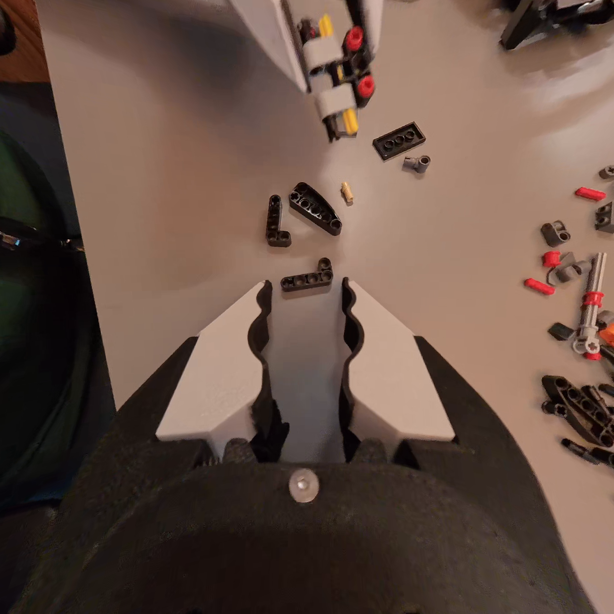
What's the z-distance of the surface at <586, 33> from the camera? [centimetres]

approx. 19.1 cm

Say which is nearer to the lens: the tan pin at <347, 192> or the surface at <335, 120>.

the surface at <335, 120>

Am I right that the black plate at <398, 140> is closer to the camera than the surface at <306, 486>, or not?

no

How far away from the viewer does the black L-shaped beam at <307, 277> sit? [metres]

approx. 0.152 m

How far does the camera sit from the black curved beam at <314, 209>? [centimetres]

approx. 16.2 cm

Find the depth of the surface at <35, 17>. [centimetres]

approx. 43.4 cm

